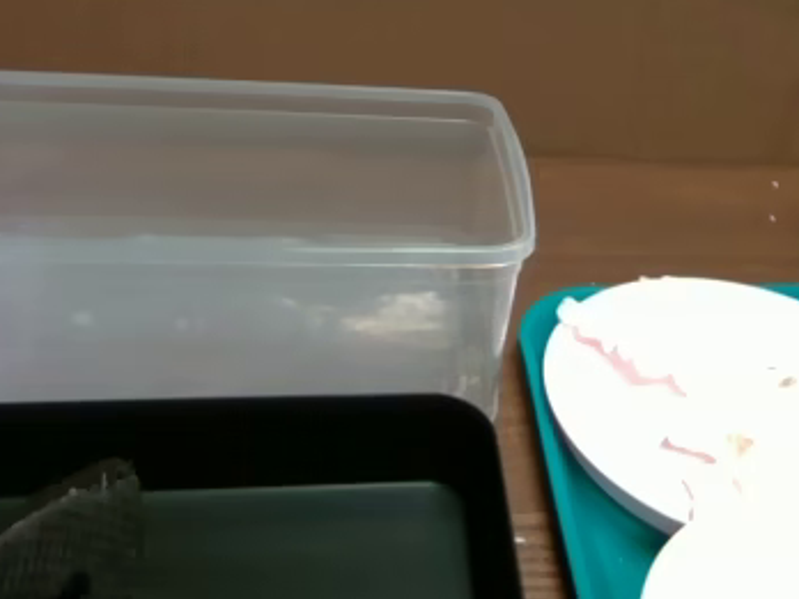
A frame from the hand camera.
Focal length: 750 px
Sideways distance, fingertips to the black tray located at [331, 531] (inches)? For the black tray located at [331, 531]: 2.6 inches to the left.
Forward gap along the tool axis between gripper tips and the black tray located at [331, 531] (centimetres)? 13.6 centimetres forward.
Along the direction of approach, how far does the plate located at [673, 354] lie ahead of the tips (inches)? Looks like 9.9 inches.
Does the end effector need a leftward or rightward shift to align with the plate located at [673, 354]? Right, judging by the image.
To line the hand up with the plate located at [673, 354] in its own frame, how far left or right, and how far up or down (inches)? To line the gripper up with the plate located at [673, 354] in its own frame, it should move 3.4 inches to the right and 6.0 inches down.
